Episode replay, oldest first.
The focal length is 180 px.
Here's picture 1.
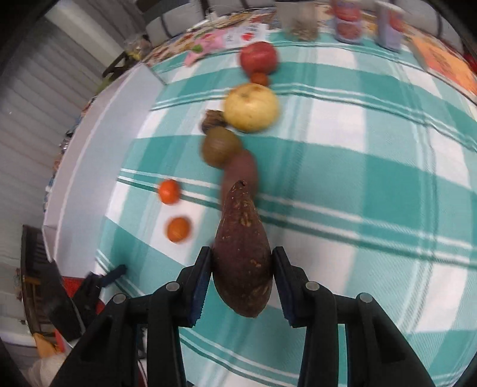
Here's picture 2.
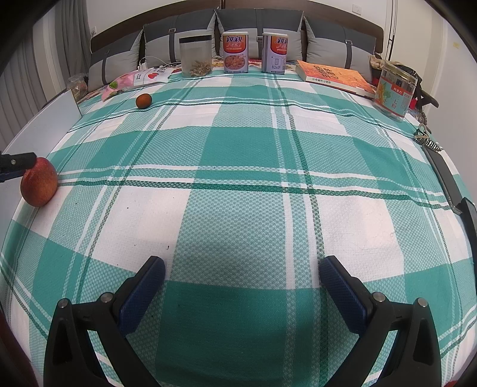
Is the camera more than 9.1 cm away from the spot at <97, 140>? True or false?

true

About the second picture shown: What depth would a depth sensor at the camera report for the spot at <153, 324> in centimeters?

8.5 cm

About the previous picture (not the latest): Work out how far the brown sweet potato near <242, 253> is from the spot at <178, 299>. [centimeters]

4.4 cm

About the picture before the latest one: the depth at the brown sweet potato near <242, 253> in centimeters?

10.0 cm

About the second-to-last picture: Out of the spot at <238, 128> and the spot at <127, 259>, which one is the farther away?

the spot at <127, 259>

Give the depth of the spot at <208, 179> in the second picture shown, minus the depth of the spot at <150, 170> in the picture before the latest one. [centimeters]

-11.9 cm

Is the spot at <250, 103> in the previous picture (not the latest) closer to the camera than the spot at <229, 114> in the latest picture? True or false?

true

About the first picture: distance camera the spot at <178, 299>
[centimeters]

6.9 cm

